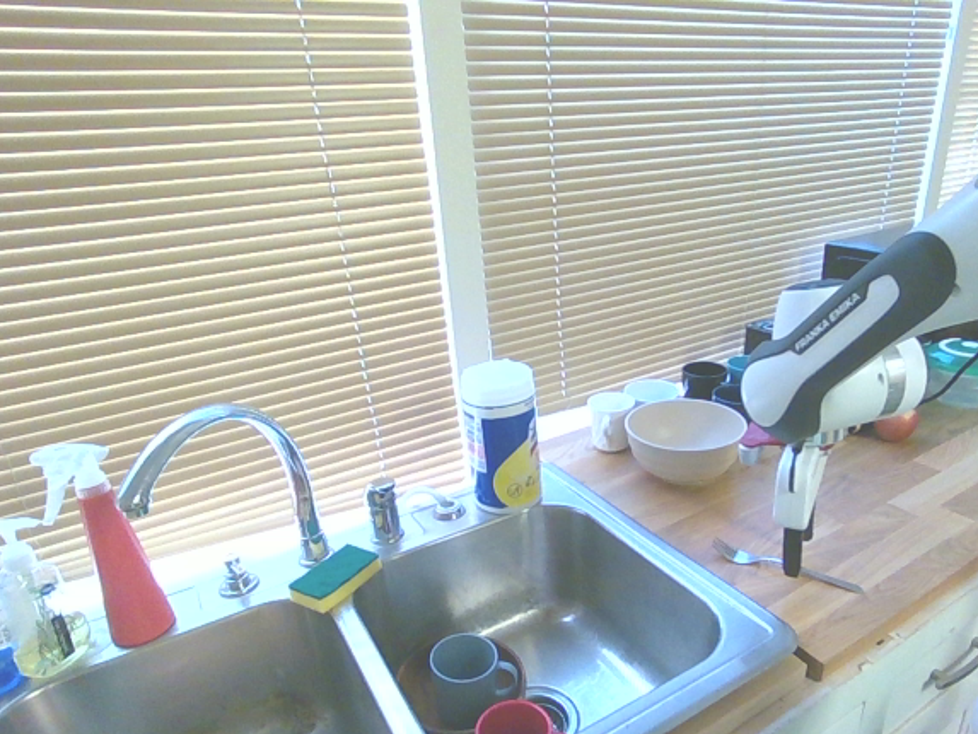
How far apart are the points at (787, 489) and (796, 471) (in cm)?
2.0
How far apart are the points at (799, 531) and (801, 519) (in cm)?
5.7
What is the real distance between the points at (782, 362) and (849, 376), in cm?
6.1
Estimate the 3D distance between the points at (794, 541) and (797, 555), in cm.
2.1
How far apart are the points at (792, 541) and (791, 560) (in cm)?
3.1
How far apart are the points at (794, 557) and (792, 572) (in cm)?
2.6
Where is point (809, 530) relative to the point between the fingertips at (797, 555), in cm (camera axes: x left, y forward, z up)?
-2.4, 2.2, 2.9
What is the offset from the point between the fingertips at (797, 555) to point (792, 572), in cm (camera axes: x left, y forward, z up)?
2.2, -4.2, -1.2
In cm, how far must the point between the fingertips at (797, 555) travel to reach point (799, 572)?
5.0
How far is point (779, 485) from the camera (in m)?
0.725
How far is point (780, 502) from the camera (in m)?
0.729
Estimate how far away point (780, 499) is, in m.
0.728
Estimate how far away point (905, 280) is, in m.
0.485
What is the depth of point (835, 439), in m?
0.748
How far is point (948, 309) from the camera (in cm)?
48.0
